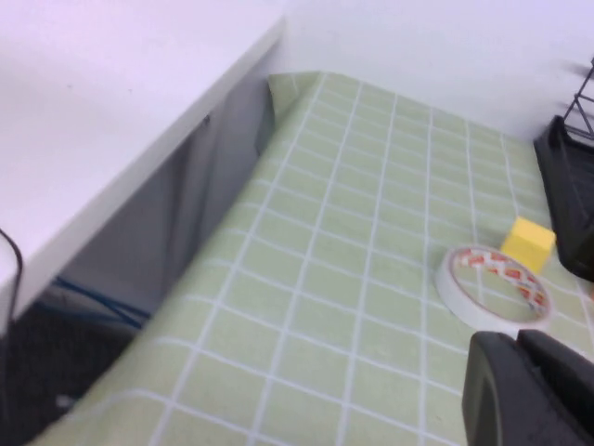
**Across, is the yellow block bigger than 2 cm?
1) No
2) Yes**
2)

